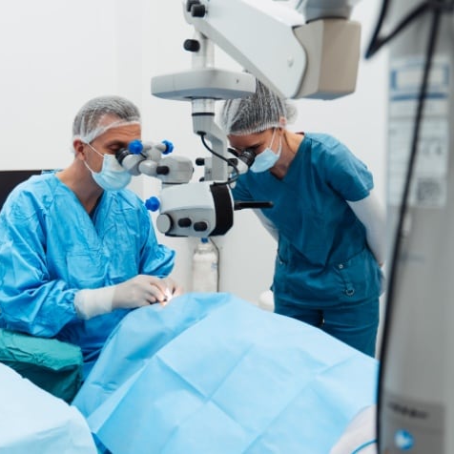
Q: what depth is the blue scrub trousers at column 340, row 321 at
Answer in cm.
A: around 245.3 cm
